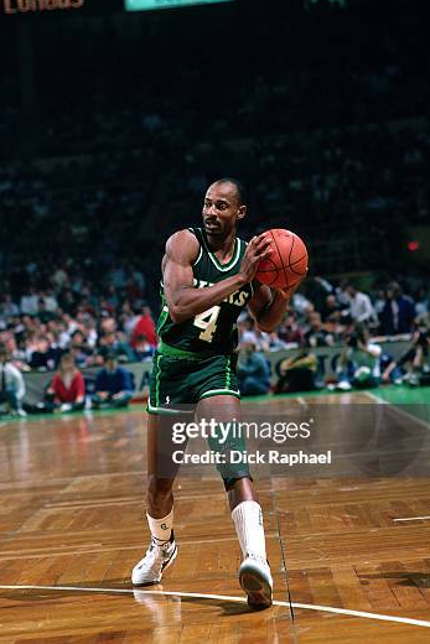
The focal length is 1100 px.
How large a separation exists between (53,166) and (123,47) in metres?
5.33

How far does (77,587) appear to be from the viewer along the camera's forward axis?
549 centimetres

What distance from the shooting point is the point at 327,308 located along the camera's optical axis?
854 inches

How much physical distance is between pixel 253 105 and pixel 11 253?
8691 mm

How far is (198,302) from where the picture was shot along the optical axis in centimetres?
487

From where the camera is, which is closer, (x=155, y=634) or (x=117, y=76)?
(x=155, y=634)

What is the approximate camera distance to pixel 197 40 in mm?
34317

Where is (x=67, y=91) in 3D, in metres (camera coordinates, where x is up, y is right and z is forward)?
(7.29, -4.65, 34.67)

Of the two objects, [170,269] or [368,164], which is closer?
[170,269]

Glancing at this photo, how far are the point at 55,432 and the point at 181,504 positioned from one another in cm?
715

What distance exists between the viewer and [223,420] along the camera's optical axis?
16.5 feet

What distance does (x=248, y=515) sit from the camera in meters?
4.88

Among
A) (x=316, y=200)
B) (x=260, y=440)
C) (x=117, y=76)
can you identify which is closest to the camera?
(x=260, y=440)

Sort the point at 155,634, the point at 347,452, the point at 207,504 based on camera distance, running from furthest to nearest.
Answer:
the point at 347,452 → the point at 207,504 → the point at 155,634

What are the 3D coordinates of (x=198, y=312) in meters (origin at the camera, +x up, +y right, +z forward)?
(0.04, -0.07, 4.94)

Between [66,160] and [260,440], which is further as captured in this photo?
[66,160]

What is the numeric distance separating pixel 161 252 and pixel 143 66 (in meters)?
8.64

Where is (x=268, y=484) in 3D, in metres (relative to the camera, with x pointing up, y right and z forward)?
(-1.31, 0.43, 8.87)

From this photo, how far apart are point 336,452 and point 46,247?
1981cm

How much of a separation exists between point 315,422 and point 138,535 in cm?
673

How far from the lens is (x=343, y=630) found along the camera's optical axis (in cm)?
425

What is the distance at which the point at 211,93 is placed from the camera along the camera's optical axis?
33672mm

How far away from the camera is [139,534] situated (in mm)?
6916
